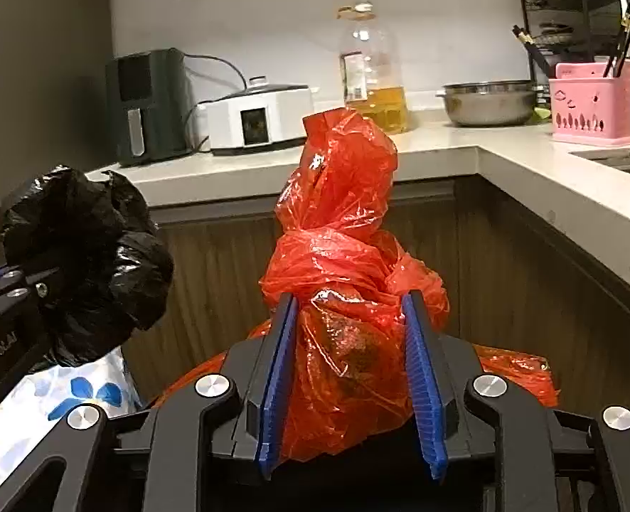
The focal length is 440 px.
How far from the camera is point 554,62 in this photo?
1.025 metres

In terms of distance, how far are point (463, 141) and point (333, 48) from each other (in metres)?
0.603

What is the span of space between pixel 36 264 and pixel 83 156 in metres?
1.129

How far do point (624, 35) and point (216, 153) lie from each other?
2.949 ft

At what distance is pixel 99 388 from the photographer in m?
0.425

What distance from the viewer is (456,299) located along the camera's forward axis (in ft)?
2.582

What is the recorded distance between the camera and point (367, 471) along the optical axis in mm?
349

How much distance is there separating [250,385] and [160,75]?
114.8cm

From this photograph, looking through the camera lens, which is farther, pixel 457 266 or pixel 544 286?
pixel 457 266

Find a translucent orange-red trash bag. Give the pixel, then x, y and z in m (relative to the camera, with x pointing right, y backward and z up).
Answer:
(349,316), at (0.009, -0.121, -0.017)

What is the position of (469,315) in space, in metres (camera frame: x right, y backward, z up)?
(0.295, -0.796, -0.120)

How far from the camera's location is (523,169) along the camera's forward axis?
1.475 ft

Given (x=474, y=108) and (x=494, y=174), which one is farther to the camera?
(x=474, y=108)

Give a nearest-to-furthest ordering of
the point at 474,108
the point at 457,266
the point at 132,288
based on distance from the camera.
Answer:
the point at 132,288 → the point at 457,266 → the point at 474,108

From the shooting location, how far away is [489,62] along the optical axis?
1.115 metres

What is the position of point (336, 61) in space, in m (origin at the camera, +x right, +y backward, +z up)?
(0.057, -1.160, 0.558)

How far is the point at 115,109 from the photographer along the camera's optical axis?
101.8 centimetres

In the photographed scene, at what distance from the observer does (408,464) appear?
33.4cm
